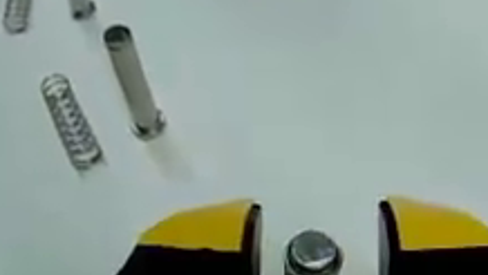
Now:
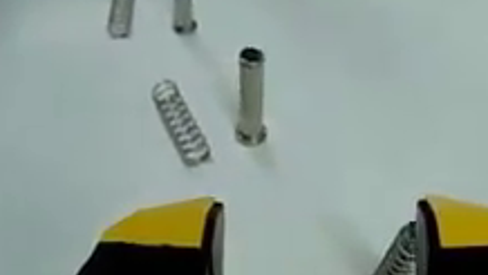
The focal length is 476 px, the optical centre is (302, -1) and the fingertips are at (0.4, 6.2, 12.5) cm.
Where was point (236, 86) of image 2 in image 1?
[113, 72]
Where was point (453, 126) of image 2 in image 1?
[395, 87]
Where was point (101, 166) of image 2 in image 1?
[4, 176]
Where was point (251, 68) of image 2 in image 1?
[118, 49]
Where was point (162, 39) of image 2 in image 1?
[60, 28]
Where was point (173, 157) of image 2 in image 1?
[64, 160]
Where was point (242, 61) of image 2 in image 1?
[108, 43]
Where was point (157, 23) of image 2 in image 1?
[56, 11]
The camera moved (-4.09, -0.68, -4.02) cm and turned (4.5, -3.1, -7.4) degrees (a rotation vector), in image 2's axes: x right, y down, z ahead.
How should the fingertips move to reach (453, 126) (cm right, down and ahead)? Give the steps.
In image 1: (395, 87)
Lens distortion: too large to triangulate
Depth by eye ≈ 26.3 cm
Right of the camera ≈ 8.9 cm
Down from the camera ≈ 7.5 cm
From the fingertips = (right, down, depth) − fingertips = (8.9, 7.5, 26.3) − (0.4, 6.2, 12.5) = (8.5, 1.3, 13.8) cm
Between the fingers? no
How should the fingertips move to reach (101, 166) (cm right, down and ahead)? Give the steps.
In image 1: (4, 176)
Lens distortion: too large to triangulate
Depth by eye ≈ 21.7 cm
Right of the camera ≈ -10.3 cm
Down from the camera ≈ 8.6 cm
From the fingertips = (right, down, depth) − fingertips = (-10.3, 8.6, 21.7) − (0.4, 6.2, 12.5) = (-10.7, 2.4, 9.2) cm
Between the fingers? no
